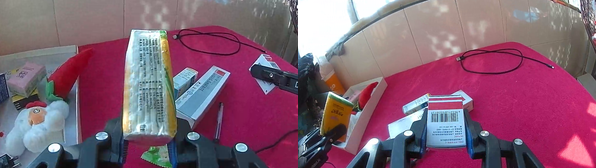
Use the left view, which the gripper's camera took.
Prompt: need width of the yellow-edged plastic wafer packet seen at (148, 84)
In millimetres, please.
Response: 29

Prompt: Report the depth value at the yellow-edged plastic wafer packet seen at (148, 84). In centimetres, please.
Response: 9.1

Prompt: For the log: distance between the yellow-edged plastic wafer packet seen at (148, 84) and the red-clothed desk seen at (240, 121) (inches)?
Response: 9.2

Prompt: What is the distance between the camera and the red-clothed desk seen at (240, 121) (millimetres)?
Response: 232

